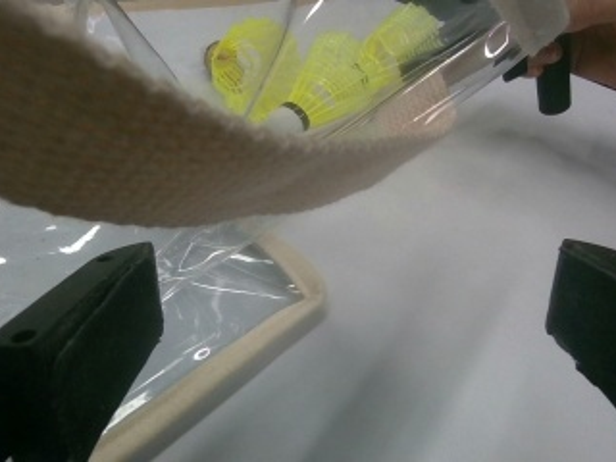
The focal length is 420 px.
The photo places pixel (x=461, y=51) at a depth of 127 millimeters.
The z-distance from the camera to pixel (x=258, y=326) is 160 millimeters.
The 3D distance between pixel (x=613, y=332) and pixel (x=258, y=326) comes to 114 millimeters.
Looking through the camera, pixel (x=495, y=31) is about 122 millimeters away.
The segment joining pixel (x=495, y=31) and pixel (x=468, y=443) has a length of 140 millimeters.
